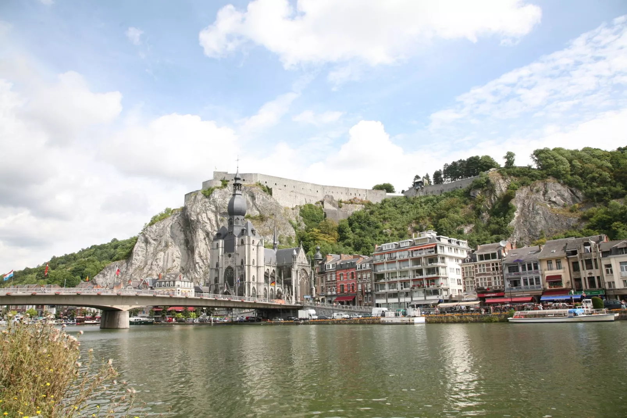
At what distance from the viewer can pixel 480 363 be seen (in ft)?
63.1

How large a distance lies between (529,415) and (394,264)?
5808 cm

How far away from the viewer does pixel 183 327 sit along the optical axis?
6494cm

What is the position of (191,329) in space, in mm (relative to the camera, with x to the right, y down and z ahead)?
(-14912, 14816, 55938)

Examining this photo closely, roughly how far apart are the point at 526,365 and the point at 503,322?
91.6ft

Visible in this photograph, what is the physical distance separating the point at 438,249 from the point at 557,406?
52880 mm

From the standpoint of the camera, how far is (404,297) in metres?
67.3

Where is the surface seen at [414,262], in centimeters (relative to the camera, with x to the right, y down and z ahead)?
(1482, 788, 6700)

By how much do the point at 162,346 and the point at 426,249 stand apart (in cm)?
4296

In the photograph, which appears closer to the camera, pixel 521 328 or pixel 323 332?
pixel 521 328

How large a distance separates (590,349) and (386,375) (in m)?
11.0

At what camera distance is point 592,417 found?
11078 millimetres

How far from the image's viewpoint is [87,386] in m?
16.2

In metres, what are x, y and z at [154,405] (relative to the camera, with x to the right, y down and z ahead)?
(-4.69, 5.77, 13.41)

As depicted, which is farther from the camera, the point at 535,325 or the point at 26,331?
the point at 535,325

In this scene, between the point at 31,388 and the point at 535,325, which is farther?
the point at 535,325

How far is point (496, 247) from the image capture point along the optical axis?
63719 mm

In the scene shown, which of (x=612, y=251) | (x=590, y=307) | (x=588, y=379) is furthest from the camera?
(x=612, y=251)

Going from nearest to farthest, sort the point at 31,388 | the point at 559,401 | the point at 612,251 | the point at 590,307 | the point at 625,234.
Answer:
the point at 31,388, the point at 559,401, the point at 590,307, the point at 612,251, the point at 625,234

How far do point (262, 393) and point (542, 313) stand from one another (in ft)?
119

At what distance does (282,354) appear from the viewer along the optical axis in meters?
25.1

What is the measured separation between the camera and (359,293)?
7475 centimetres

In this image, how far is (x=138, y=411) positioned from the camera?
12.5 metres
